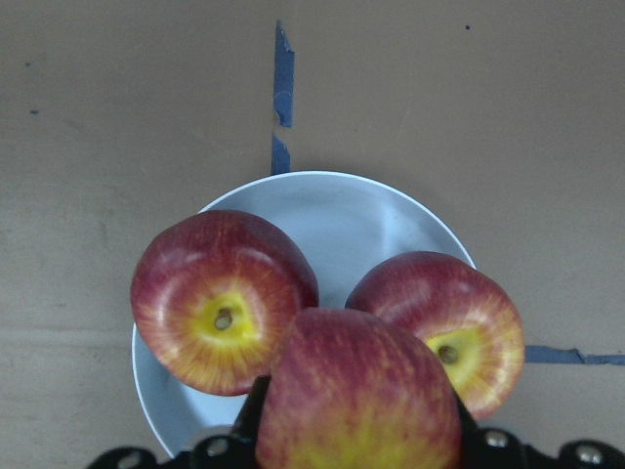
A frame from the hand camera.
Query: how far away is pixel column 138, row 174 from the camera in this shot
Result: 234 millimeters
Query: Kindly provide the distance between pixel column 311, row 48 and pixel column 225, row 269.
Result: 127 millimeters
Query: How much more distant than pixel column 253, row 347 is pixel column 311, row 48?
Result: 55 millimeters
